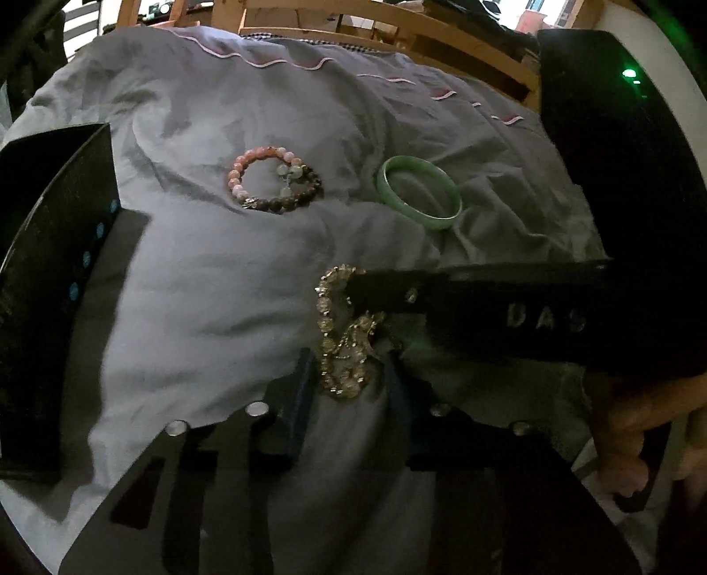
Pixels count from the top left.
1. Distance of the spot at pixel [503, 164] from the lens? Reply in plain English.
The spot at pixel [503, 164] lies at roughly 22.9 cm from the camera.
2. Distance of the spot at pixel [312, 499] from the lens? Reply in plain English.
The spot at pixel [312, 499] lies at roughly 7.2 cm from the camera.
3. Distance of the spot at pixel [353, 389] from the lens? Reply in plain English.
The spot at pixel [353, 389] lies at roughly 11.1 cm from the camera.
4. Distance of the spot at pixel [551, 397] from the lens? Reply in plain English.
The spot at pixel [551, 397] lies at roughly 11.5 cm from the camera.
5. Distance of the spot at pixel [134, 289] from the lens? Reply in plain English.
The spot at pixel [134, 289] lies at roughly 10.5 cm from the camera.
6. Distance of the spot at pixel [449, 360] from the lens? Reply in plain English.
The spot at pixel [449, 360] lies at roughly 12.2 cm from the camera.
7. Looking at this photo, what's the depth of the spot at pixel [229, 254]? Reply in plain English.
The spot at pixel [229, 254] sits 13.2 cm from the camera.
